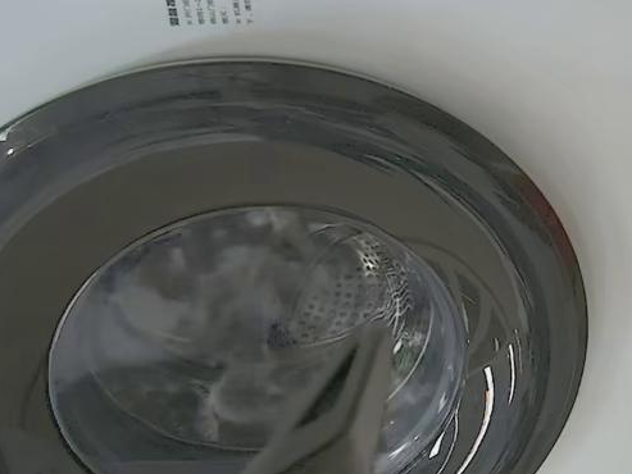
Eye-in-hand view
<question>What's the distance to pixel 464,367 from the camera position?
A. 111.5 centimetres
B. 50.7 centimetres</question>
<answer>B.</answer>
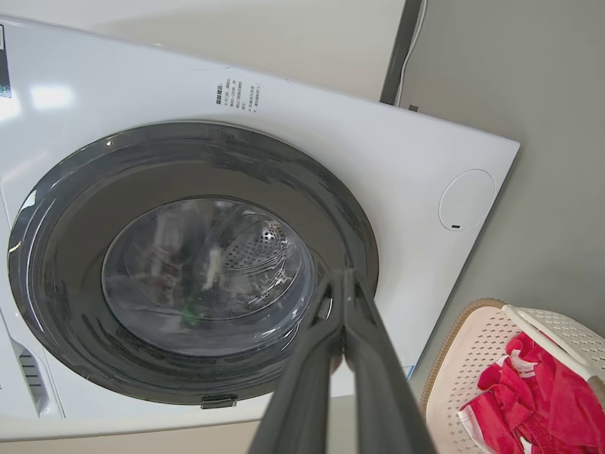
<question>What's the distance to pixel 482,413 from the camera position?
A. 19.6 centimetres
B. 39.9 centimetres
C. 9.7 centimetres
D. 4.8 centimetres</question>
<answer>B.</answer>
